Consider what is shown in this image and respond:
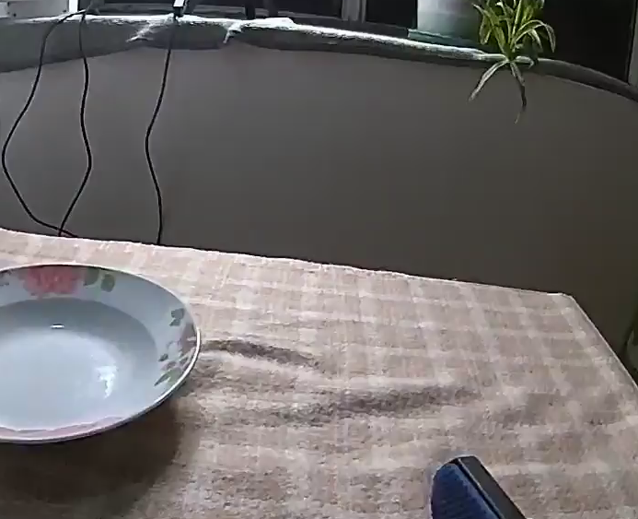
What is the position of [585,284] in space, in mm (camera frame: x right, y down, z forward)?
(438, 33, 851)

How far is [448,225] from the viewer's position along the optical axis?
794 millimetres

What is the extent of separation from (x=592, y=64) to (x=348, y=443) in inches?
60.35

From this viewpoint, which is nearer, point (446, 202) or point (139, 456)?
point (139, 456)

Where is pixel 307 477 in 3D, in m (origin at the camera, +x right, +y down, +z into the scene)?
(-0.003, 0.108, 0.269)

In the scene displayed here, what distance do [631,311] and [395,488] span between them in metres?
0.793

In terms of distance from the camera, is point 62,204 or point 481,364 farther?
point 62,204

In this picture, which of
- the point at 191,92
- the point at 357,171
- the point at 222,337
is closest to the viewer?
the point at 222,337

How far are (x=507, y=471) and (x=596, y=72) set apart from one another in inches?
25.88

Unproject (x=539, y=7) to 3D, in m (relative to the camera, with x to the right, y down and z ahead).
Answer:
(0.277, -0.295, 0.596)

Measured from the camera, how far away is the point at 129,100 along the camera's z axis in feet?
2.239

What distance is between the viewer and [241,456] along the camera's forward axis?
27.6cm

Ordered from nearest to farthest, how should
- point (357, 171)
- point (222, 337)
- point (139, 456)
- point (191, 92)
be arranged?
1. point (139, 456)
2. point (222, 337)
3. point (191, 92)
4. point (357, 171)

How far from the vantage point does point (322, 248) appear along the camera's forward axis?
796mm

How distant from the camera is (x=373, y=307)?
17.55 inches

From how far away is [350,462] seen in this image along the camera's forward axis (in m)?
0.285

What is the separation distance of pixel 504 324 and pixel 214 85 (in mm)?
459

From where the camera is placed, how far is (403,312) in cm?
44.7

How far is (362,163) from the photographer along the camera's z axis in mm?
750

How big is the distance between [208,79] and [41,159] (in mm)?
252

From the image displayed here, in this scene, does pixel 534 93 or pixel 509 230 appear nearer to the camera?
pixel 534 93

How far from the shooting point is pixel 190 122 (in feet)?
2.315

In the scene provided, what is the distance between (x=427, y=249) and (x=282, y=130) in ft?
0.870
